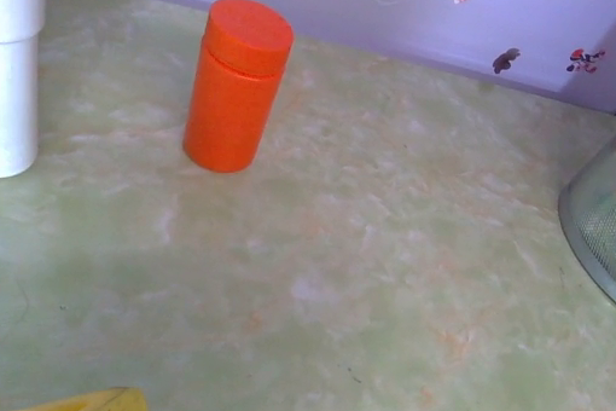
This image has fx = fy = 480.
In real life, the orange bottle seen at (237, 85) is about 117 millimeters long.
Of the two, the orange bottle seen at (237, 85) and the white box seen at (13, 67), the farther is the orange bottle.
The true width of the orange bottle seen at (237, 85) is 50 millimeters.
